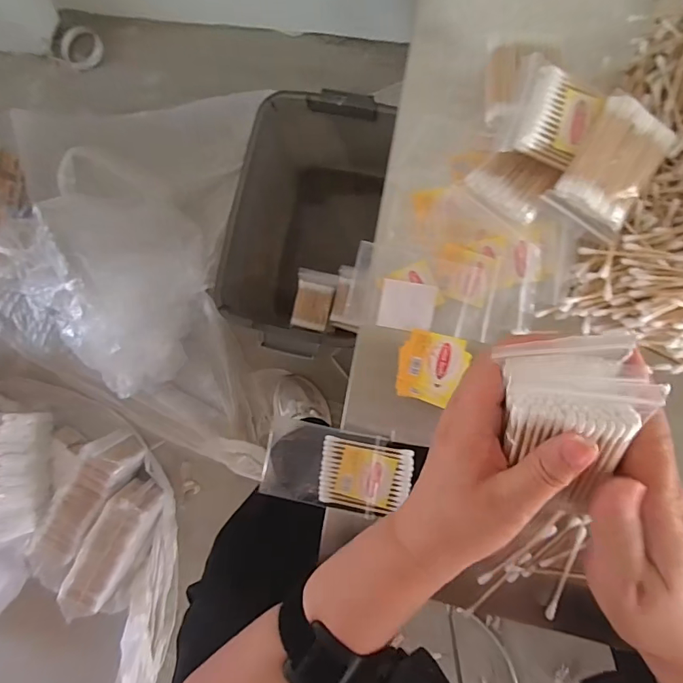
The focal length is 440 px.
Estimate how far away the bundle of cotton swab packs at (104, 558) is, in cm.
80.1
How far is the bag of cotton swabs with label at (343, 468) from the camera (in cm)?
36.5
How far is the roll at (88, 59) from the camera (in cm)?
92.9
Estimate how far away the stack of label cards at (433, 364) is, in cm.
35.5
